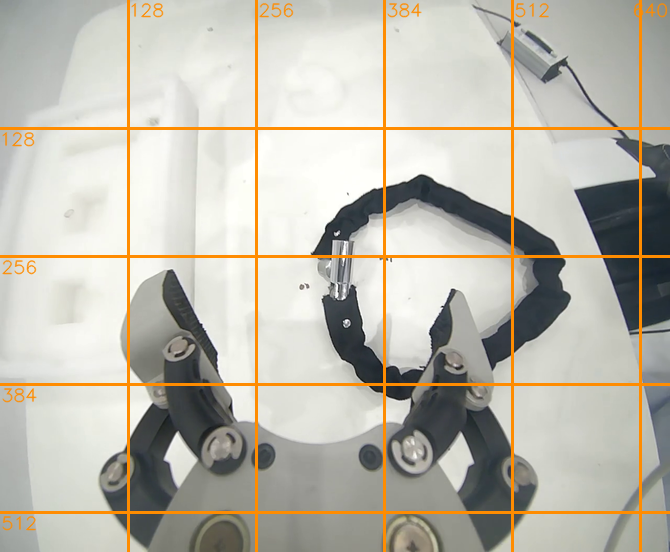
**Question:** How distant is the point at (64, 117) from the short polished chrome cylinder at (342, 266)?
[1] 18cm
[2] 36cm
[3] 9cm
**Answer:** 2

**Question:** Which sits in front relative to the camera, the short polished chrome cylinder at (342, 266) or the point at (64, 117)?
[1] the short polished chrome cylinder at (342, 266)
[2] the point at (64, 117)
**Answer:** 1

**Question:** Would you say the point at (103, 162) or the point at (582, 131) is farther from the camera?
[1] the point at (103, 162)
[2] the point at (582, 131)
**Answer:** 2

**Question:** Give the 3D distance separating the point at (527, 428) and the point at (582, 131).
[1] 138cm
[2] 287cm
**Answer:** 1

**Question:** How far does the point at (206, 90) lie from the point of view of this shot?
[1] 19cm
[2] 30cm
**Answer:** 2

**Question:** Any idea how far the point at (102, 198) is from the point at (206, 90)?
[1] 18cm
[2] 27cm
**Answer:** 1

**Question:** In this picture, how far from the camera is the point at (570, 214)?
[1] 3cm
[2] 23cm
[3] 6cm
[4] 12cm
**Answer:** 2

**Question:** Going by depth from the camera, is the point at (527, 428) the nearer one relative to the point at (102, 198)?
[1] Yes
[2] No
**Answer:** 1

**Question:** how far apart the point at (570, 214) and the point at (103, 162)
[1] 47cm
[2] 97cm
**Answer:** 1

